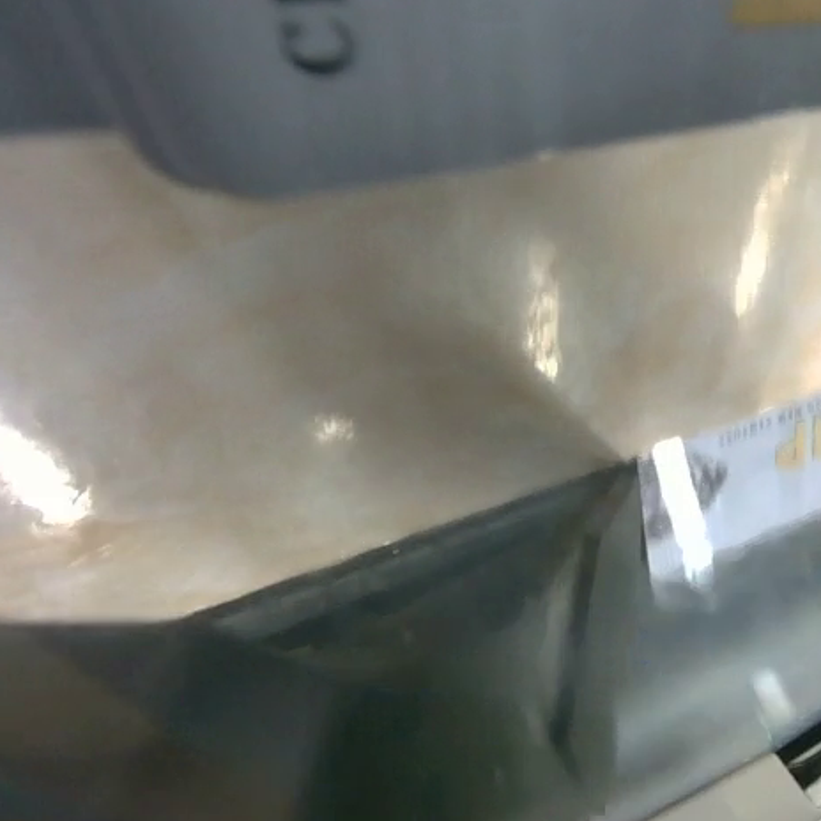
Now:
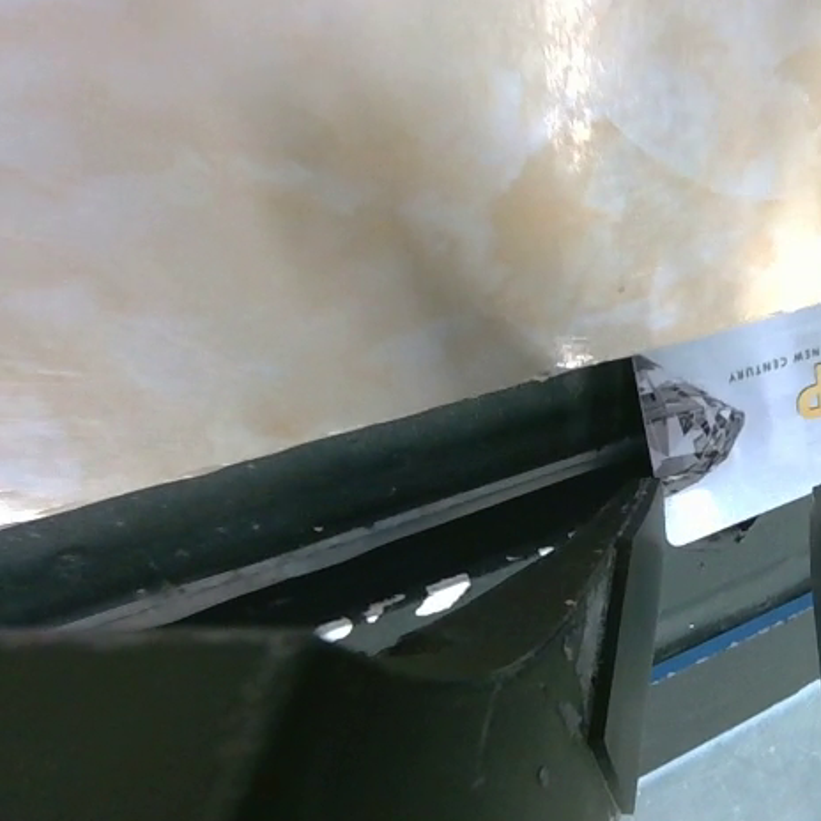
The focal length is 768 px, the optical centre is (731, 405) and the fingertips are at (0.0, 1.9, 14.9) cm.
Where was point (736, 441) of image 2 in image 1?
[718, 492]
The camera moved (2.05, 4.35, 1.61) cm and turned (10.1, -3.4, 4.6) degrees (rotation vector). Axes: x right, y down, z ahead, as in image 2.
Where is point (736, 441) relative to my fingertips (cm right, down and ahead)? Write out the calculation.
Match in image 1: (718, 492)
Lens distortion: small
With the camera's turn undone = (718, 492) rotated by (-10.1, 3.4, -4.6) degrees = (777, 632)
Disparity in y = 632 - 441 = 191 px
Pixels from centre = 632 - 405 = 227 px
Depth = (focal length * move down - pixels from centre * move ahead) / disparity = (768 * 4.35 - 227 * 1.61) / 191 = (3340.8 - 365.47) / 191 = 2975.33 / 191 = 15.6 cm
Right of the camera = (x - centre x) * depth / focal length = (736 - 731) * 15.6 / 768 = 0.1 cm
Down from the camera = (y - centre y) * depth / focal length = (441 - 405) * 15.6 / 768 = 0.7 cm
From the fingertips = (right, down, depth) - fingertips = (0.1, 0.7, 15.6) - (0.0, 1.9, 14.9) = (0.1, -1.2, 0.7) cm
Would the fingertips close on that exact spot? maybe
